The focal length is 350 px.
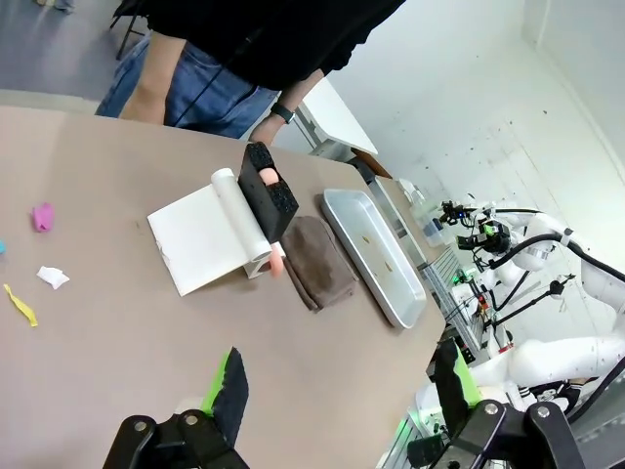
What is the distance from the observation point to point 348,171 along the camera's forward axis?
1.074 meters

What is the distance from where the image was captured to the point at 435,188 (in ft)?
12.492

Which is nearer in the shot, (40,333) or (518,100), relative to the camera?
(40,333)

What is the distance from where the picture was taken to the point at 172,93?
59.5 cm

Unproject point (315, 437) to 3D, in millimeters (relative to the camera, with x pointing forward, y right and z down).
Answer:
(401, -5, 229)

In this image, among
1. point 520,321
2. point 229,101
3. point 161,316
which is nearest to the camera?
point 161,316

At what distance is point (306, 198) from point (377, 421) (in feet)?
1.492

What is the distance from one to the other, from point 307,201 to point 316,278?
21.5 centimetres

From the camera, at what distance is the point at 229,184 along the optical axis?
373 millimetres

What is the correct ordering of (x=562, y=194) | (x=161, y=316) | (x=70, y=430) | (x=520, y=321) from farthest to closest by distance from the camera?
(x=520, y=321), (x=562, y=194), (x=161, y=316), (x=70, y=430)

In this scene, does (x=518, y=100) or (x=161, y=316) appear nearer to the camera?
(x=161, y=316)

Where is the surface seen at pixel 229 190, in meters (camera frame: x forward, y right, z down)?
(0.371, -0.098, -0.070)

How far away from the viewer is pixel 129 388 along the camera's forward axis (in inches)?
10.32

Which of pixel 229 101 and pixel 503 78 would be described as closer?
pixel 229 101

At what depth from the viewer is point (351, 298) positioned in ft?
2.174

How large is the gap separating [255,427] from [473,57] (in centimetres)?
431.7

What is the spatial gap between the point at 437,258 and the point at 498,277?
0.482 metres

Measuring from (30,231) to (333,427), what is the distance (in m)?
0.425

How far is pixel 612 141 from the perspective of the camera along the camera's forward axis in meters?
2.561

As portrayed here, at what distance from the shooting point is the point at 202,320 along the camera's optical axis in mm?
369

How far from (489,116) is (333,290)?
372.9 centimetres

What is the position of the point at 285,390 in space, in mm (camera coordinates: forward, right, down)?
(409, -42, 167)

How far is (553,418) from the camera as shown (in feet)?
0.265
